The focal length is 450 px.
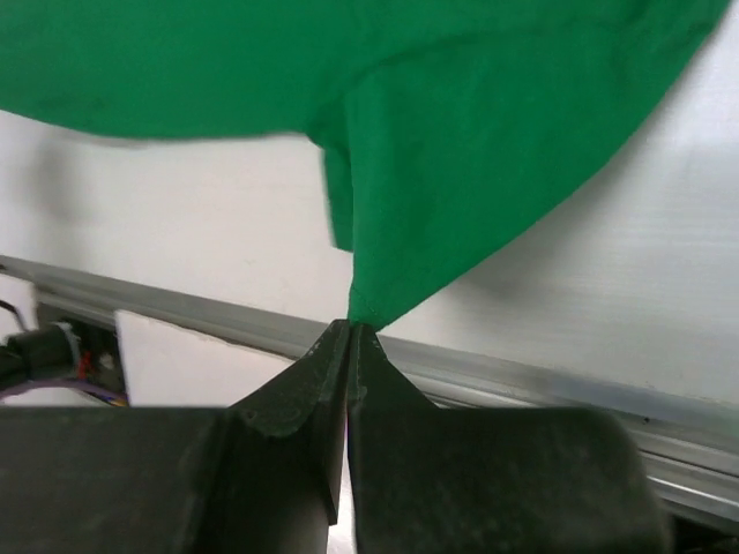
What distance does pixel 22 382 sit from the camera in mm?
451

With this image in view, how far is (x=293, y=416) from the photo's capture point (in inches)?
2.90

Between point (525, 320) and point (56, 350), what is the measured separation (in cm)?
49.1

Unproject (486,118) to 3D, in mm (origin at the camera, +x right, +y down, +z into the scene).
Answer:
(52, -74, 201)

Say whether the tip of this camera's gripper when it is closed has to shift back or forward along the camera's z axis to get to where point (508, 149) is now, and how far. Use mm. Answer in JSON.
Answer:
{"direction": "forward", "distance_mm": 50}

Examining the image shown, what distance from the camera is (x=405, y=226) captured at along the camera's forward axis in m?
0.211

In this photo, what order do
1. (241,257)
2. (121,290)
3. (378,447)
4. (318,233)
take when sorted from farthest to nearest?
(121,290), (241,257), (318,233), (378,447)

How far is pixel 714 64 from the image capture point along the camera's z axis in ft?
0.561

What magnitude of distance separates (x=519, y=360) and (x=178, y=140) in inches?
11.49

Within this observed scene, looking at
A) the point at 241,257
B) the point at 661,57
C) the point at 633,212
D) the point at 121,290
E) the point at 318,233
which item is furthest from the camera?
the point at 121,290

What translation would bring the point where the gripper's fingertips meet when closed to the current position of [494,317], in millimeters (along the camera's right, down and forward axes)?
(73, 2, 94)

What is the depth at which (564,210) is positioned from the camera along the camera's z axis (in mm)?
212

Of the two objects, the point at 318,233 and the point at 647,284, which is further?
the point at 318,233

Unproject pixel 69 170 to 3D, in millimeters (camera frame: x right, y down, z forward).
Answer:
(-296, -112, 442)

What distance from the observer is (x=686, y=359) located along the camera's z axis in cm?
19.9

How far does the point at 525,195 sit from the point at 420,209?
4.7 centimetres

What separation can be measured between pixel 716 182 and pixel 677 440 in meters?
0.118

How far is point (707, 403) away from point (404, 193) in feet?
0.541

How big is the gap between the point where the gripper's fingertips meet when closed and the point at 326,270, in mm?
152

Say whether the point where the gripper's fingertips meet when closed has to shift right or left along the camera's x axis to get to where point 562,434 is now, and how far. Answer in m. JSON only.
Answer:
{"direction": "right", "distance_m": 0.021}

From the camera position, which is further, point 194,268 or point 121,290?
point 121,290

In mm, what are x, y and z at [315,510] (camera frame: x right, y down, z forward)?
(-10, 40, 79)

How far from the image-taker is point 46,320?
1.795ft

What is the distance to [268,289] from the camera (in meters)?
0.331

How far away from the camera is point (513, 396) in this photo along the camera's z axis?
249mm

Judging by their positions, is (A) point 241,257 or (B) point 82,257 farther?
(B) point 82,257

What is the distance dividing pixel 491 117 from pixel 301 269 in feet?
0.530
